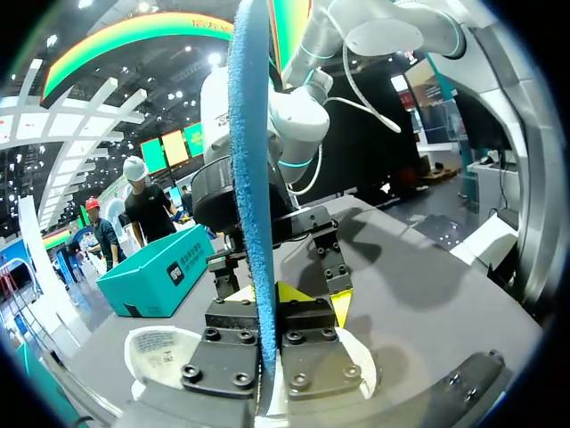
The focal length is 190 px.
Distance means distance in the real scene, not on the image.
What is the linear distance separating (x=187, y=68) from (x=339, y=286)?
20.141 feet

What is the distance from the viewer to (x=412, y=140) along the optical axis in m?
2.049

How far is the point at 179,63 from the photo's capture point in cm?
346.0

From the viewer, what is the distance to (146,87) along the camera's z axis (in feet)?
12.072

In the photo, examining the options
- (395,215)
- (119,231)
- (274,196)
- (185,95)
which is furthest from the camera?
(185,95)

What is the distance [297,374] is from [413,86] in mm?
6012

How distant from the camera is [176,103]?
16.880 feet

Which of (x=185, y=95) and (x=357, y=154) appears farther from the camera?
(x=185, y=95)

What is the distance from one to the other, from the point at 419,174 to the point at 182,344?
11.239 feet

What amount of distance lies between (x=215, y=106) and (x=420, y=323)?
36.8 centimetres

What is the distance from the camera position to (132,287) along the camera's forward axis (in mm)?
340

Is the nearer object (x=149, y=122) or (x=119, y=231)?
(x=119, y=231)

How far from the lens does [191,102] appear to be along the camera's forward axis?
5443mm

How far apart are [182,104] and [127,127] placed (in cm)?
217.8

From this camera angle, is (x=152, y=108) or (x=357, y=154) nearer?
(x=357, y=154)

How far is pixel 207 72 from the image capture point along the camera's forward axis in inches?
169.93

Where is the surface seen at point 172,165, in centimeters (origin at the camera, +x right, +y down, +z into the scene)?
(-379.0, -169.1, 594.4)

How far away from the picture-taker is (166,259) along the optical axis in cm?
42.6

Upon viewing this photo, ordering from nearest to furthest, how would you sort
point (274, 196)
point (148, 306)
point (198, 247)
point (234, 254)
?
point (274, 196) → point (234, 254) → point (148, 306) → point (198, 247)

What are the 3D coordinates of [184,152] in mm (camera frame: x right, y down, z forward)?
(-3349, -2181, 6034)

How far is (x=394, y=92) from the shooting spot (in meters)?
1.797

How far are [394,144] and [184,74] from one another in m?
5.709

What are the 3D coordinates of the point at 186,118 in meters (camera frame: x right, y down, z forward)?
(-3.311, -3.438, 5.723)
